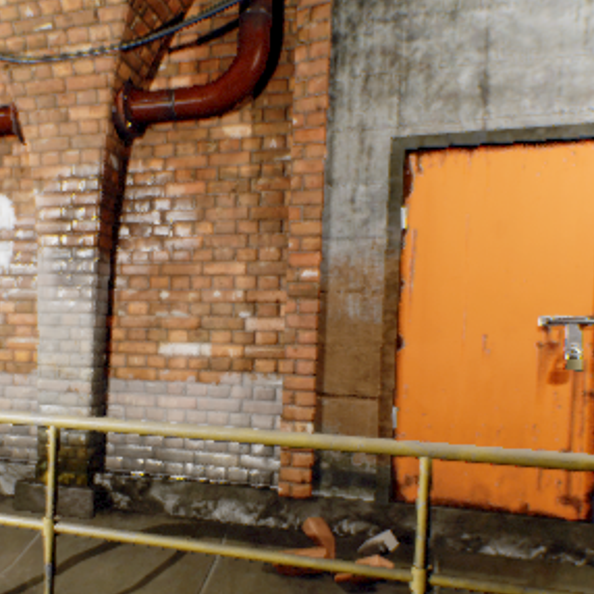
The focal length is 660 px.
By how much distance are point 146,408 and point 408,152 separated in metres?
2.37

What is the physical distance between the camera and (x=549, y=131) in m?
4.11

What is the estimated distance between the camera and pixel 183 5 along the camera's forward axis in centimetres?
471

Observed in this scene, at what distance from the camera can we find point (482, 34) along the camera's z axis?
4261 mm

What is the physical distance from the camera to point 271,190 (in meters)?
4.49

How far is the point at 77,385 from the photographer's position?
441 cm

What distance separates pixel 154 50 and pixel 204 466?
9.45 ft

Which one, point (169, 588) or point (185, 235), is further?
point (185, 235)

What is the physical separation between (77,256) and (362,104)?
2.09 meters

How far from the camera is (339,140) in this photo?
4.35 metres

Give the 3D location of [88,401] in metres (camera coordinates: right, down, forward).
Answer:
(-1.46, 0.73, 4.39)

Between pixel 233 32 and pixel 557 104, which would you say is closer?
pixel 557 104

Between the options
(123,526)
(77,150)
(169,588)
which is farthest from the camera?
(77,150)

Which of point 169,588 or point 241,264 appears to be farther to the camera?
point 241,264

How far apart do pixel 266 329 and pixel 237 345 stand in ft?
0.74

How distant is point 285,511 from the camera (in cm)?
416

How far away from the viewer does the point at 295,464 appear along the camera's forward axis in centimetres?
411

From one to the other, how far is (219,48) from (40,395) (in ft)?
8.79

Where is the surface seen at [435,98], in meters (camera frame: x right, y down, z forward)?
(0.77, -1.14, 4.27)

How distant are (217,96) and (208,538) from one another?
9.29 feet

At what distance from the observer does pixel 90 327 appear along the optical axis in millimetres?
4428

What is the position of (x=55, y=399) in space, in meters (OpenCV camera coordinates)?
(-1.72, 0.73, 4.43)

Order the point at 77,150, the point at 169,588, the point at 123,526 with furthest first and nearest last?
the point at 77,150, the point at 123,526, the point at 169,588
